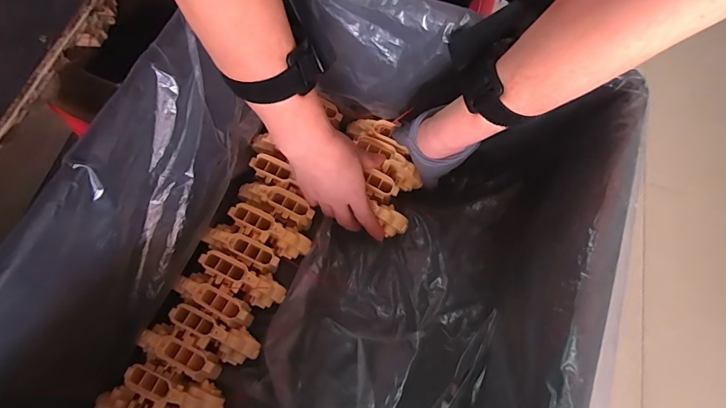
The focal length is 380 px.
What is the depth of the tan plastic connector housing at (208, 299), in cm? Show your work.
Endpoints: (179, 279), (251, 322)
Physical span: about 10.0 cm
Span in pixels = sqrt((251 - 179)^2 + (322 - 279)^2) = 84 px
Distance from the camera = focal length * physical span / span in pixels = 380 * 10.0 / 84 = 45.2 cm
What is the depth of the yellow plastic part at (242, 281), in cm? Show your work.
Endpoints: (198, 260), (283, 298)
Physical span: about 11.2 cm
Span in pixels = sqrt((283 - 198)^2 + (298 - 260)^2) = 93 px
Distance from the camera = focal length * physical span / span in pixels = 380 * 11.2 / 93 = 45.8 cm
